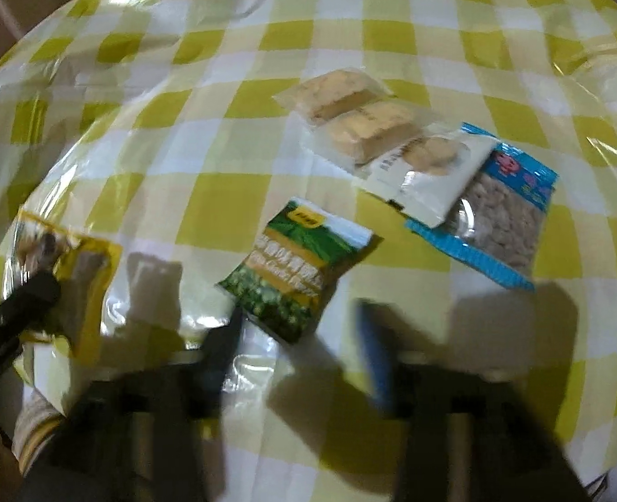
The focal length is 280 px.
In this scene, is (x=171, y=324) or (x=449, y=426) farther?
(x=171, y=324)

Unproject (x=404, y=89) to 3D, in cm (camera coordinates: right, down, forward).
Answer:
(8.1, -13.3, 19.4)

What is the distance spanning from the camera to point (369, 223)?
15.4 centimetres

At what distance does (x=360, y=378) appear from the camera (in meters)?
0.125

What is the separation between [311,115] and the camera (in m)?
0.178

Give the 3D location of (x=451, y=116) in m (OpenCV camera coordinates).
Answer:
(0.114, -0.104, 0.179)

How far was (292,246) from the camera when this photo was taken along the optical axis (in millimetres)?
140

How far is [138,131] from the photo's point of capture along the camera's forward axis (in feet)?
0.728

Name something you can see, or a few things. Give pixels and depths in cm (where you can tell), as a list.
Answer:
- round window [430,153]
- glossy green foil snack bag [298,270]: 13.5 cm
- yellow-and-white checked cloth [217,125]: 20.5 cm

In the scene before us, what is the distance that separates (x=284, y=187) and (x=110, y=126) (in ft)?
0.801

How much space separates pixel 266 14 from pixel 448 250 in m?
0.334

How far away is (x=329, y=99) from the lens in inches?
7.08

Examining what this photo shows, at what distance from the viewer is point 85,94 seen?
8.74 inches

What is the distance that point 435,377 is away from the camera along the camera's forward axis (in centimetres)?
7.2

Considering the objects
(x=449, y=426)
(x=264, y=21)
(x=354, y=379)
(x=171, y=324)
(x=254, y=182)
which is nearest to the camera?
(x=449, y=426)

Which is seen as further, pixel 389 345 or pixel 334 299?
pixel 334 299

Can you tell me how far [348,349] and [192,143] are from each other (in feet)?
0.626

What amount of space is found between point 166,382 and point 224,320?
82 mm
